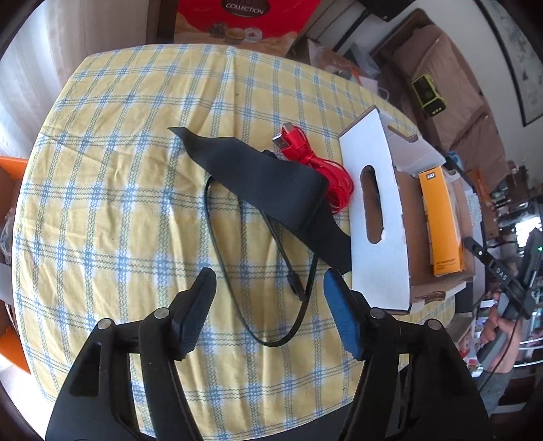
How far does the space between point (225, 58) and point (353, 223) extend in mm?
224

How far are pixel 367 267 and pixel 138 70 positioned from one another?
0.292 m

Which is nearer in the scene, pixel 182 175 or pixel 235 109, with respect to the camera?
pixel 182 175

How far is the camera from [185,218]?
0.135m

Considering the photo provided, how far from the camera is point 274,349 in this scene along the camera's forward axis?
0.132 m

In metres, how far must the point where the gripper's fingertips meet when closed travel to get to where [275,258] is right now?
0.023

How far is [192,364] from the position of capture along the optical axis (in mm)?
110

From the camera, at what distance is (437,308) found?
22.8 centimetres

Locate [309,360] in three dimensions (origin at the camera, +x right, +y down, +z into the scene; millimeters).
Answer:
(32, 114, 139)

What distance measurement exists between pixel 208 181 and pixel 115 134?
0.093m

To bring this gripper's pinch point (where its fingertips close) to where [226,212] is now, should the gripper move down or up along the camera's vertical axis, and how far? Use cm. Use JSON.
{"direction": "up", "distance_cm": 4.0}

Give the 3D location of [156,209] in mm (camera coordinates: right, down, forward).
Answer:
(-77, -7, 128)

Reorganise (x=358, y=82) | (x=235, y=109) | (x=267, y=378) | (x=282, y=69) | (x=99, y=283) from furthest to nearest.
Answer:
(x=358, y=82) → (x=282, y=69) → (x=235, y=109) → (x=267, y=378) → (x=99, y=283)

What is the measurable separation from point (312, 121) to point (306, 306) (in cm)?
18.3

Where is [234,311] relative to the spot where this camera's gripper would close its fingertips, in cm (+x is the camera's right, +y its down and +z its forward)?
(-2.3, 2.7, 0.0)

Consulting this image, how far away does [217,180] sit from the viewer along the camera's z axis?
14.5 centimetres

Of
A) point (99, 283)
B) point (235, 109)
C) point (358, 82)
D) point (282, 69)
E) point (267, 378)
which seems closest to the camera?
point (99, 283)

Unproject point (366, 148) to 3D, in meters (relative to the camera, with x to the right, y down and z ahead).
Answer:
(0.088, -0.065, 0.169)

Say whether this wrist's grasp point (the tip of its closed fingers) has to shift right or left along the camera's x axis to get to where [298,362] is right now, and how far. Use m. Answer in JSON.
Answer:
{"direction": "right", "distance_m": 0.023}

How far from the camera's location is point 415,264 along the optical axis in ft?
0.704

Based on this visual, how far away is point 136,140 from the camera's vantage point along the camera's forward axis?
0.132 metres

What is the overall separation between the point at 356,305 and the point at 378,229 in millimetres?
92

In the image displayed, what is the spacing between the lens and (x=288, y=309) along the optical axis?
0.146 m

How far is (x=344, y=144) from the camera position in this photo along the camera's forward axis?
0.661 feet

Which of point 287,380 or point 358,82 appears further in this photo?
point 358,82

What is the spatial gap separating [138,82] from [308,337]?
0.275 metres

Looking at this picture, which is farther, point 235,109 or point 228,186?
point 235,109
